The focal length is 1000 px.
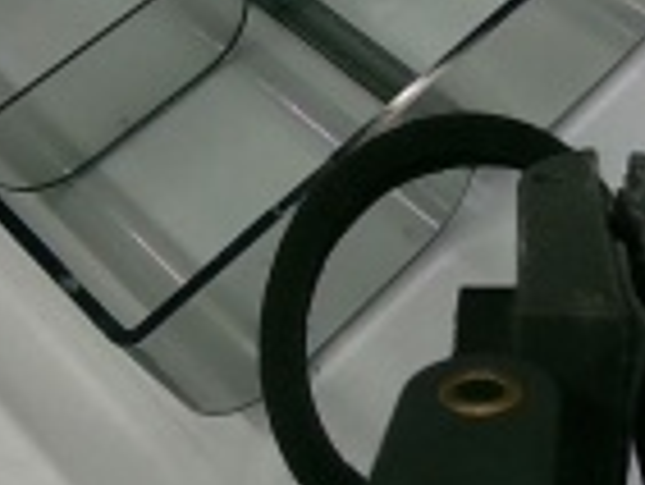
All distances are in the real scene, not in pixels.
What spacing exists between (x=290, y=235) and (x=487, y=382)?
0.046 metres

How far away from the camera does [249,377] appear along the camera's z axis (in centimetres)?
15.9

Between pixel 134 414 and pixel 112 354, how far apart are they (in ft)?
0.039

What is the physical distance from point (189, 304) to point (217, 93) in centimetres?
8.2

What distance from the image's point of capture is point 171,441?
172 millimetres

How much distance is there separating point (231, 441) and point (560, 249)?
0.319 feet

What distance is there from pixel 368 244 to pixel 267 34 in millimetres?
62

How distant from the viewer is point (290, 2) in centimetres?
18.5

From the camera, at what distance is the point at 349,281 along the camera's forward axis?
0.167m

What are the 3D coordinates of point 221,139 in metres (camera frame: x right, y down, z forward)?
(-0.018, -0.020, 0.197)

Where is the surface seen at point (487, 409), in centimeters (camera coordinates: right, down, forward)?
(1.2, 1.2, 6.9)

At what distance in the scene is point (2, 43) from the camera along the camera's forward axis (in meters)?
0.219

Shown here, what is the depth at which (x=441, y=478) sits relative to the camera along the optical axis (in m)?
0.063

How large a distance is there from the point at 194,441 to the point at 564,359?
0.106m

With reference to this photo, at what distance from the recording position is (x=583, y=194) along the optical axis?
94 millimetres

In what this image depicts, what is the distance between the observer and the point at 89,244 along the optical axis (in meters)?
0.192

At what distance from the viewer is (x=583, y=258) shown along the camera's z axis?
0.270 ft

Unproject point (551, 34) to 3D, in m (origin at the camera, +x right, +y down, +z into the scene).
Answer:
(0.037, -0.034, 0.157)
